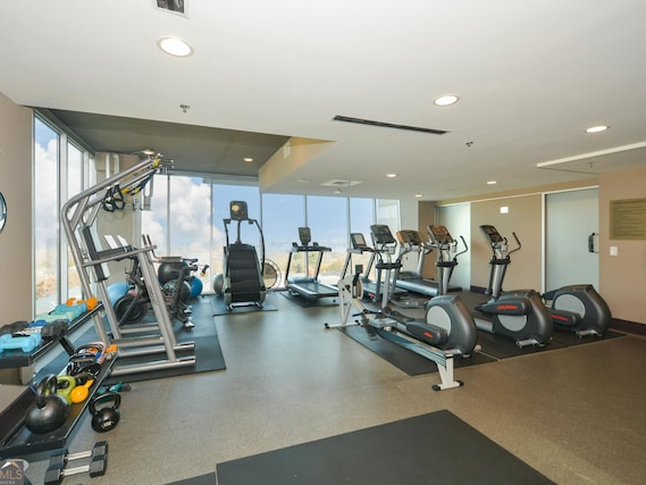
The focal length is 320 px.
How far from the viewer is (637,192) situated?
15.2ft

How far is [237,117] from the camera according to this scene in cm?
278

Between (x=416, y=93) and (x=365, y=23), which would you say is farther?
(x=416, y=93)

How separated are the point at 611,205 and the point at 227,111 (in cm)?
557

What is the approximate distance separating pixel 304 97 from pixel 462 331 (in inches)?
110

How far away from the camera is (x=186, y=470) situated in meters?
1.90

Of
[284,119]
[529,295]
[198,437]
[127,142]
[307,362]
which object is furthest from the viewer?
[127,142]

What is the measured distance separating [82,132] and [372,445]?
18.5 ft

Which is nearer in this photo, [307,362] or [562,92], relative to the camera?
[562,92]

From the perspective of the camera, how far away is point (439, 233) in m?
6.20

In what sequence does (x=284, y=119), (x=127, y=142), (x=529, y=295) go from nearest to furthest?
1. (x=284, y=119)
2. (x=529, y=295)
3. (x=127, y=142)

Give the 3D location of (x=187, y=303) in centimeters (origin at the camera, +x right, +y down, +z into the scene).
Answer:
(-272, 123, 643)

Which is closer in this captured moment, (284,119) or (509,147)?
(284,119)

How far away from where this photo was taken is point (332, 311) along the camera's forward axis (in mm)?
5799

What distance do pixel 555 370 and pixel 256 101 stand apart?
382 centimetres

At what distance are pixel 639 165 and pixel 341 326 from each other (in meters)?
4.63

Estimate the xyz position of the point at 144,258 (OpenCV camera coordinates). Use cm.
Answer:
(-176, 16, 314)

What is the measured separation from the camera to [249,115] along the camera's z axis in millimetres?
2726

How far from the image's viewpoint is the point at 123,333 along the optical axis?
4317mm

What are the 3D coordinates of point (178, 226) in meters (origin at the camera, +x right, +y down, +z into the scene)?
(-3.25, -0.36, 7.20)

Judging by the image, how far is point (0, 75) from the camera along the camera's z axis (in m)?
2.01

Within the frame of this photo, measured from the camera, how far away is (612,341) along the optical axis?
431 centimetres

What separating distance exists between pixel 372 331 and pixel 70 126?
503 centimetres
